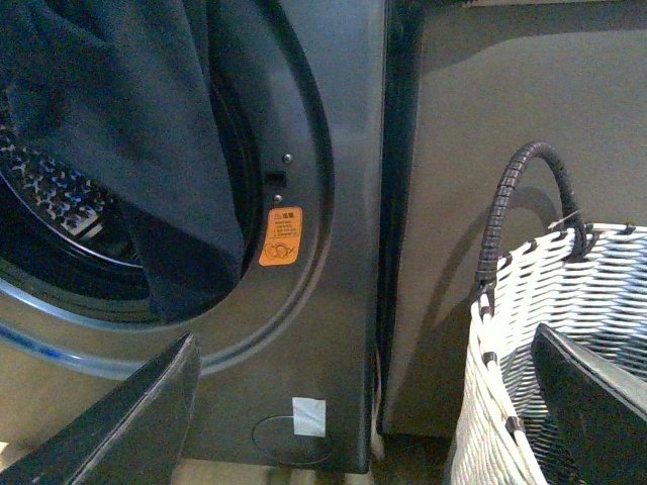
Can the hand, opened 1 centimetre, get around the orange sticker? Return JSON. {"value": false}
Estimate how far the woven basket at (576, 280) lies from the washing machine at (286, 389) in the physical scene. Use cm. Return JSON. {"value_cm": 33.0}
